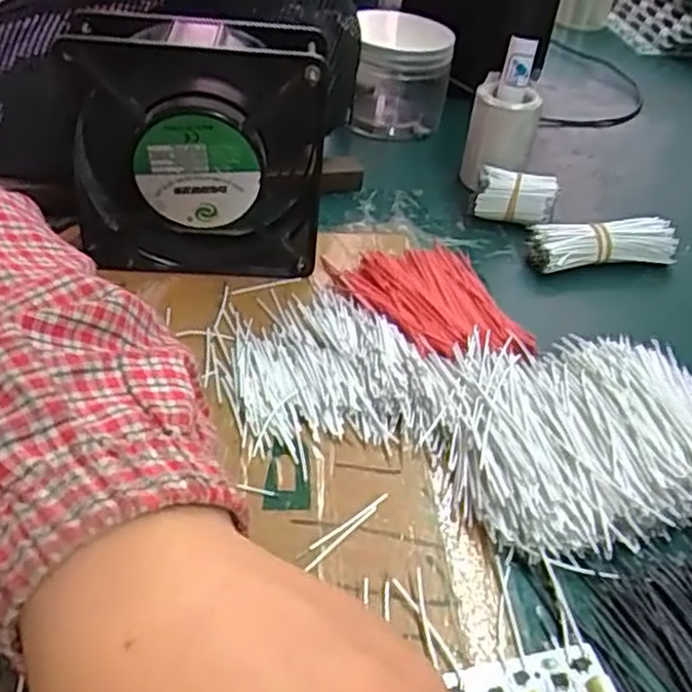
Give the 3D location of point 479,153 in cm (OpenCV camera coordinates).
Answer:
(8.7, -12.5, 47.3)

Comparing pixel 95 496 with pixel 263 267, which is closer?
pixel 95 496

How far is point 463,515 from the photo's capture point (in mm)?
284

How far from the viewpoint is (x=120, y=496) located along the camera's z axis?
0.582ft

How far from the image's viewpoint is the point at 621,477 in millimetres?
287

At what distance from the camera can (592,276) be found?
0.43 metres

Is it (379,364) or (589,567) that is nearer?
(589,567)

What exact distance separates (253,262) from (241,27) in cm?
11.8

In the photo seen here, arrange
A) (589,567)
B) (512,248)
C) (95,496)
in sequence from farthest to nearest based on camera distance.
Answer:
(512,248)
(589,567)
(95,496)

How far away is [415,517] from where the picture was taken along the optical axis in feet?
0.94

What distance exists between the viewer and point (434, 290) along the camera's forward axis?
38.6cm

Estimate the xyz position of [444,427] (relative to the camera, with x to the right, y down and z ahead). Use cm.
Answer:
(4.1, 3.4, 30.9)

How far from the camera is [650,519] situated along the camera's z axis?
283 mm

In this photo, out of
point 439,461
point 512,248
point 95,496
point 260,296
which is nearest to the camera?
point 95,496

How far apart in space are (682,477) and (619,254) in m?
0.18

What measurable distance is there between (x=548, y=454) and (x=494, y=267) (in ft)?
0.54

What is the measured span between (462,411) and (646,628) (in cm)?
10.5

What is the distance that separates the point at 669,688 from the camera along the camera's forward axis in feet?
0.80

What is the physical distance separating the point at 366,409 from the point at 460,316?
0.08 m

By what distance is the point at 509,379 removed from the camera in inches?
12.83

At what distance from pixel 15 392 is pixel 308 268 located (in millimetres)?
221

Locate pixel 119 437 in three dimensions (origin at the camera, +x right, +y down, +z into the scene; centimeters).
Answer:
(-5.9, 2.4, 19.2)

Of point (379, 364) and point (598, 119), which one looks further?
point (598, 119)
